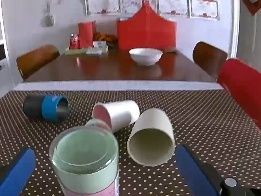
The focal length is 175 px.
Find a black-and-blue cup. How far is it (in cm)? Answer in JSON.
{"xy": [46, 108], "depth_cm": 41.2}
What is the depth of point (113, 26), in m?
1.34
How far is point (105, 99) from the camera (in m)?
0.55
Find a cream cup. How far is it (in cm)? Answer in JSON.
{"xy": [151, 140], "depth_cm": 32.8}
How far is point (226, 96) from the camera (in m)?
0.51
